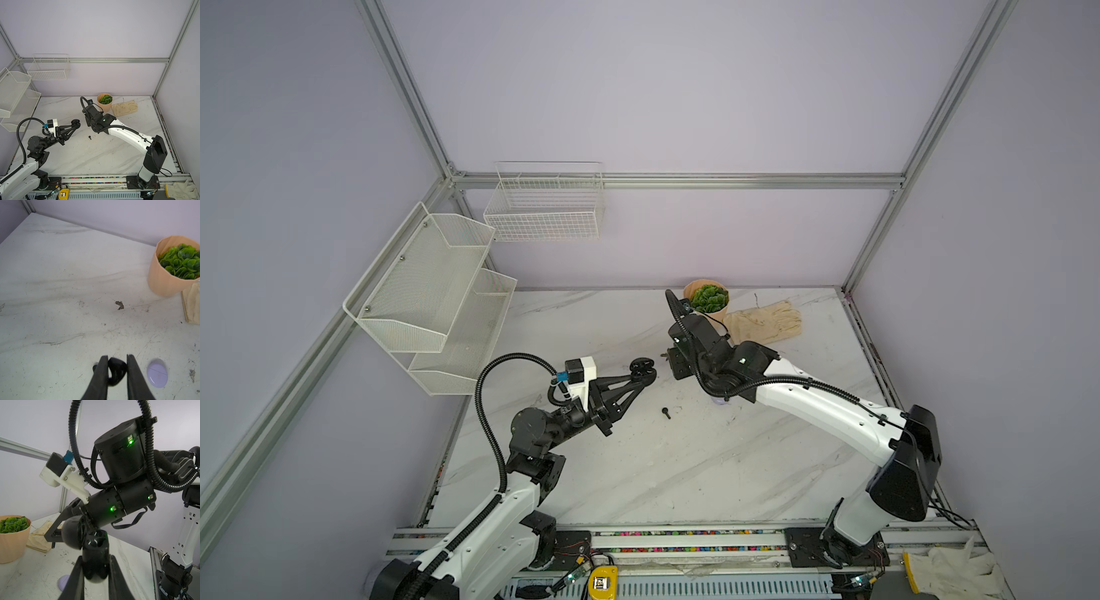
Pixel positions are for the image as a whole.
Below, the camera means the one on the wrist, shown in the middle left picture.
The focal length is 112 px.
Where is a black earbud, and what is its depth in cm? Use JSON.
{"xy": [117, 370], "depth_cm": 9.4}
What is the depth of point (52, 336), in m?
0.32
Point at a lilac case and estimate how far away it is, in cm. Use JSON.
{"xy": [157, 372], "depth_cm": 27.0}
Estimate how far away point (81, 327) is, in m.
0.33
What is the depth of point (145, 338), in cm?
32.0
